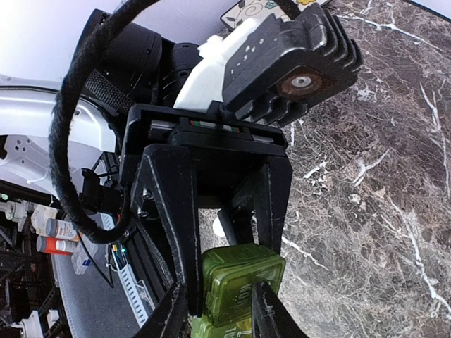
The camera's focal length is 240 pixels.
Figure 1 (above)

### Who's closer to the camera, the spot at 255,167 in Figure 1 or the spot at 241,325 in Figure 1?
spot at 241,325 in Figure 1

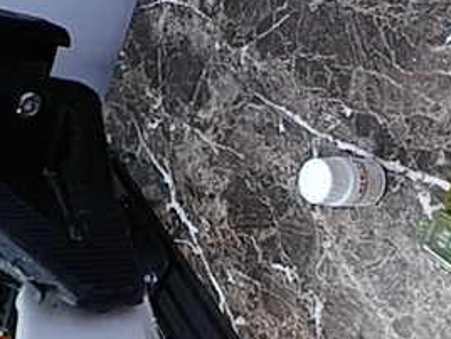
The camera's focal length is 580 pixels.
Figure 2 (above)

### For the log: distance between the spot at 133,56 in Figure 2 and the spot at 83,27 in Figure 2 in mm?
87

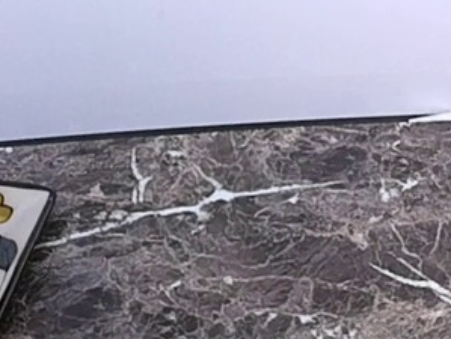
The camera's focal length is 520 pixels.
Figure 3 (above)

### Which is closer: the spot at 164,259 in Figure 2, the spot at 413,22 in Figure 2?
spot at 413,22 in Figure 2

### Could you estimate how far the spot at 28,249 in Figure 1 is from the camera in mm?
2620

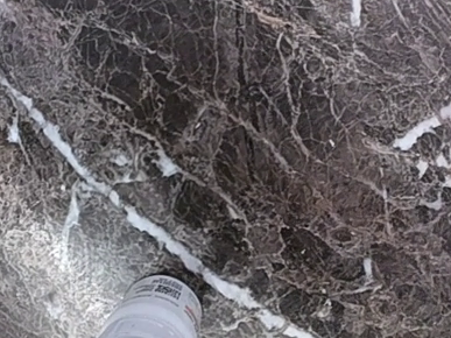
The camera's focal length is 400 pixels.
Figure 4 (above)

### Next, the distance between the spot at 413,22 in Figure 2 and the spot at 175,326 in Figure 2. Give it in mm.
369

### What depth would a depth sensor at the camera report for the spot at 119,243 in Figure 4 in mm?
159

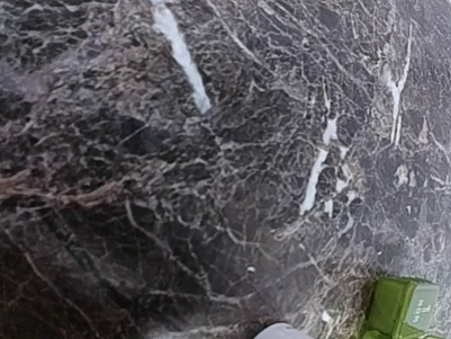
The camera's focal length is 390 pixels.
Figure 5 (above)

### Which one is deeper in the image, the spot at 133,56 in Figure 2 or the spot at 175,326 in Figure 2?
spot at 133,56 in Figure 2

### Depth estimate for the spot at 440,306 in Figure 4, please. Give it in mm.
160

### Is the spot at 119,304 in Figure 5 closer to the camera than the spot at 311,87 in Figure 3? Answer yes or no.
yes

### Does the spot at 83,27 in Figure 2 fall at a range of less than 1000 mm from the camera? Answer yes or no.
yes

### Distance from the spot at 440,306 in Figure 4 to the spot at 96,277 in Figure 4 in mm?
155

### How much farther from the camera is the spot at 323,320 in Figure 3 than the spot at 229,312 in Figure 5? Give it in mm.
211

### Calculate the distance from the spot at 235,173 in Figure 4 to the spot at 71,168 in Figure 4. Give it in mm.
68

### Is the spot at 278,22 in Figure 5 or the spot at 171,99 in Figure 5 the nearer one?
spot at 171,99 in Figure 5

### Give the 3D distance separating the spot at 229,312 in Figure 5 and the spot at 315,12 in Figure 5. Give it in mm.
110

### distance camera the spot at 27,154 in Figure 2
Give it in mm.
141

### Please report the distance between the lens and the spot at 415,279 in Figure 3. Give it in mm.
352

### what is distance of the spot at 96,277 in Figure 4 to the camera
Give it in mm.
158

